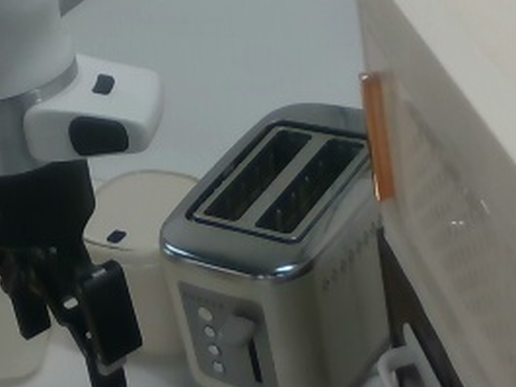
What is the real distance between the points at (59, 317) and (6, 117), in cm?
14.2
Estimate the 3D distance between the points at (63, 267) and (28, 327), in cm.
12.2
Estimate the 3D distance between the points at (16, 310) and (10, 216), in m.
0.133
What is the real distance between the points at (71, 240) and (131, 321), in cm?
6.0
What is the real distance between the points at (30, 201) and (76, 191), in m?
0.030
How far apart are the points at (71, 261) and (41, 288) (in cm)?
2.8
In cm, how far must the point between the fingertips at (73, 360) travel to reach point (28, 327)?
4.5
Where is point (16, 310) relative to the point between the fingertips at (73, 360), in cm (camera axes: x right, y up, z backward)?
-3.8, 3.1, -1.6
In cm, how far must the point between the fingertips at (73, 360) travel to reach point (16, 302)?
5.5
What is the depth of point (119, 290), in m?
0.683
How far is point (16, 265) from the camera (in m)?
0.734
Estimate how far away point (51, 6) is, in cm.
63.4
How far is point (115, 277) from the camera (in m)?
0.679
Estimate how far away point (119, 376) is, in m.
0.725
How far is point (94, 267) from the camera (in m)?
0.685
